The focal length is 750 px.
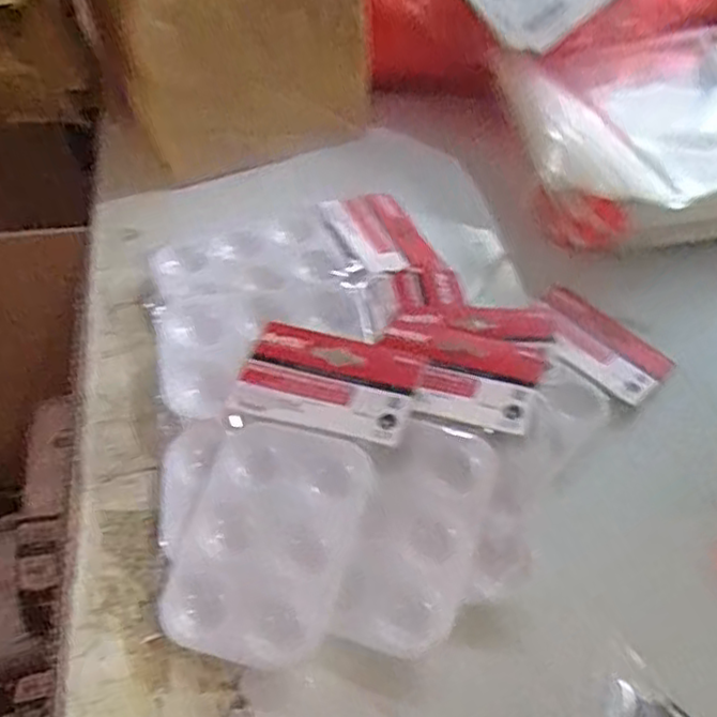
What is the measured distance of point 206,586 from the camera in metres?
0.376

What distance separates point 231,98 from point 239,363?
1.203 ft

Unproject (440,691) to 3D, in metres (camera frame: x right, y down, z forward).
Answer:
(0.041, 0.166, 0.351)

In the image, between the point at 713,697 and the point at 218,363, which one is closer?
the point at 713,697

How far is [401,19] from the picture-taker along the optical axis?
0.668 m

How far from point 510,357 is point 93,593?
264mm

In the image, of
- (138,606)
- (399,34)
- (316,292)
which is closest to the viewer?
(138,606)

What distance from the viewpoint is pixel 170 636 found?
1.217ft

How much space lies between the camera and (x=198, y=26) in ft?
1.950

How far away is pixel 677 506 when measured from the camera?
1.360 feet

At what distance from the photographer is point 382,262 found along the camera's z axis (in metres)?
0.552

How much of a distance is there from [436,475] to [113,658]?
0.615 feet

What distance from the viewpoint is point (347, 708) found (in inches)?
13.61

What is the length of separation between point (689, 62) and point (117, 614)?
65.1 cm

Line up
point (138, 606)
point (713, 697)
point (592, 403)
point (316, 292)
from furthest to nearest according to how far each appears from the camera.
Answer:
point (316, 292) → point (592, 403) → point (138, 606) → point (713, 697)

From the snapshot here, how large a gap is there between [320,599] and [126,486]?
142 mm

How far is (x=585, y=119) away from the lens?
0.621m

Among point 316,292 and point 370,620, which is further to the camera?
point 316,292

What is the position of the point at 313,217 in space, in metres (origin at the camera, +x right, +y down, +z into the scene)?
(-0.031, -0.100, 0.573)

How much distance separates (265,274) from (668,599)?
0.330 m

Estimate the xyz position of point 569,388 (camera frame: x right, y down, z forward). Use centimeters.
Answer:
(12.8, 2.0, 44.0)

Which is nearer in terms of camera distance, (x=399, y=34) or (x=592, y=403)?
(x=592, y=403)

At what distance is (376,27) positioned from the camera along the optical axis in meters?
0.652
